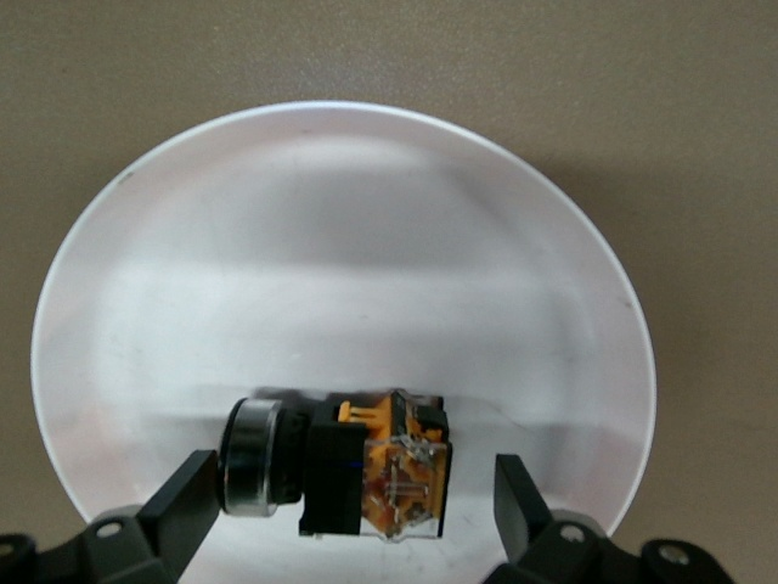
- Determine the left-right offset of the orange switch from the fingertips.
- 0.4 cm left
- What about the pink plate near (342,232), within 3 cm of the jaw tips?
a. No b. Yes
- a
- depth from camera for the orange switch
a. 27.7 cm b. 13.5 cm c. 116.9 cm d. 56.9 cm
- b
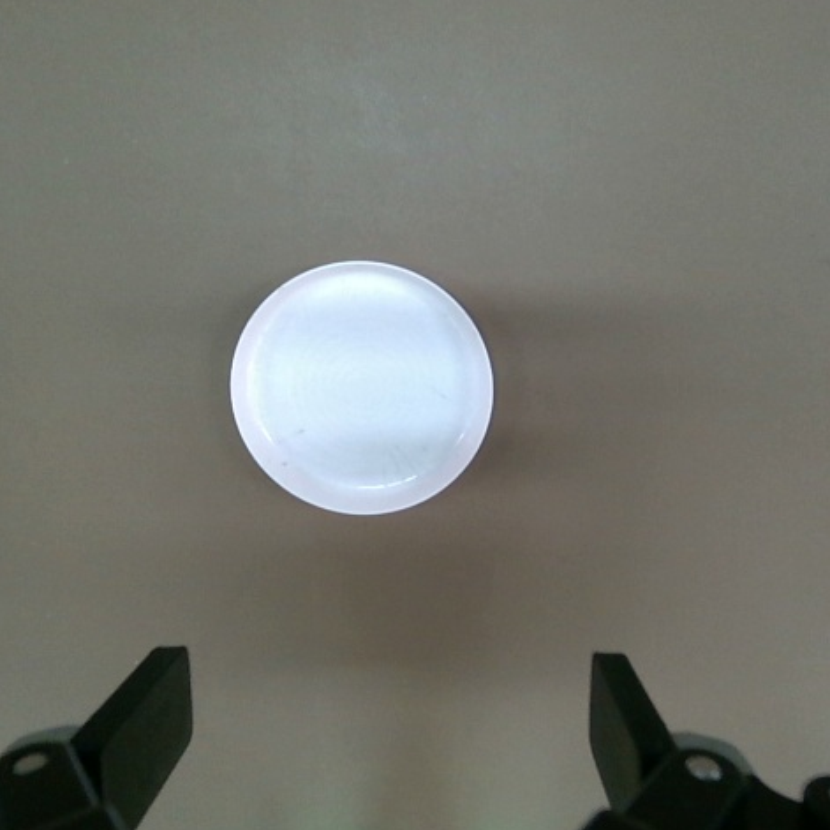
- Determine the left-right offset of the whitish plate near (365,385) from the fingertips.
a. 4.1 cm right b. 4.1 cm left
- b
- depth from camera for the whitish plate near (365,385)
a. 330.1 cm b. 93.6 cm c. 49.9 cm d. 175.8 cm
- c
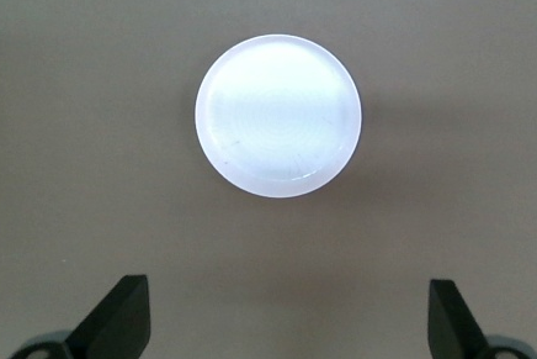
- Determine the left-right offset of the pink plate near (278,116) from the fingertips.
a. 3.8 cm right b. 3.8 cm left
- b
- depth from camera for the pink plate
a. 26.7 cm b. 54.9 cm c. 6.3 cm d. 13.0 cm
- b
